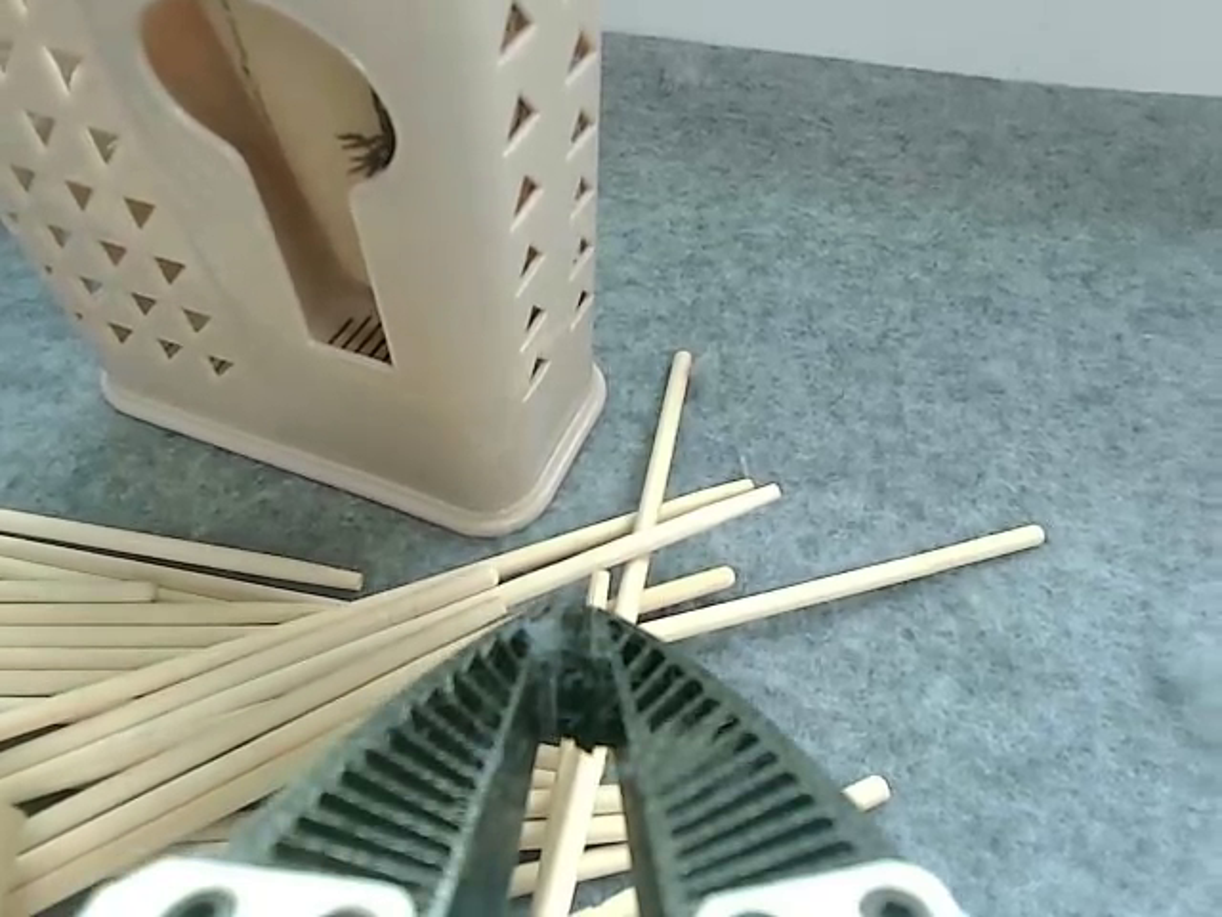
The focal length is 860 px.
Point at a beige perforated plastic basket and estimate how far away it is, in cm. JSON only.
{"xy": [308, 214], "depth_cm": 17.4}
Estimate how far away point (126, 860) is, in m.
0.163
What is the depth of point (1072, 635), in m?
0.216
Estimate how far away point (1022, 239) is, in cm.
31.9
